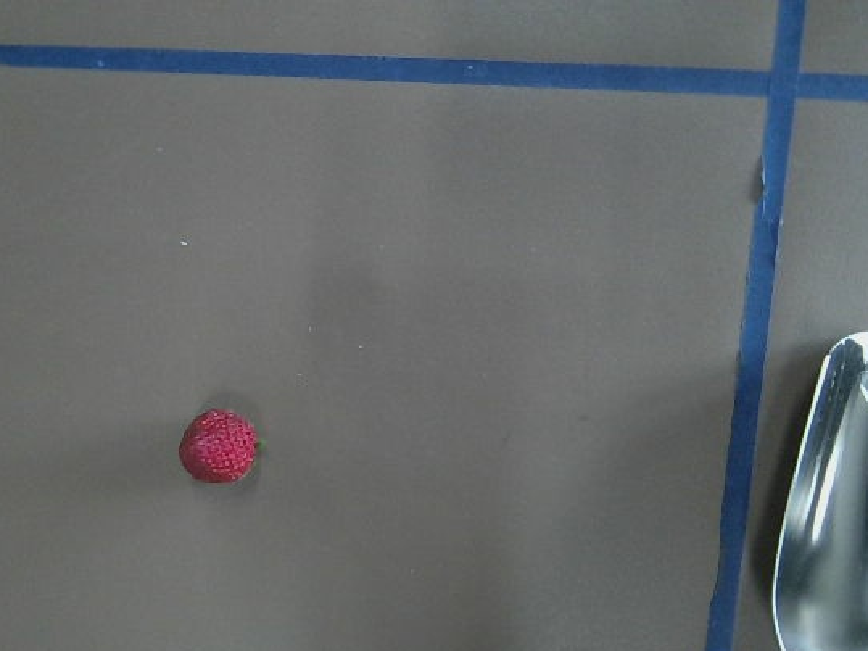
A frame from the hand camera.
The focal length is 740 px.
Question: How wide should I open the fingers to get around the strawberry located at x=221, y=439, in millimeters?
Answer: roughly 29 millimeters

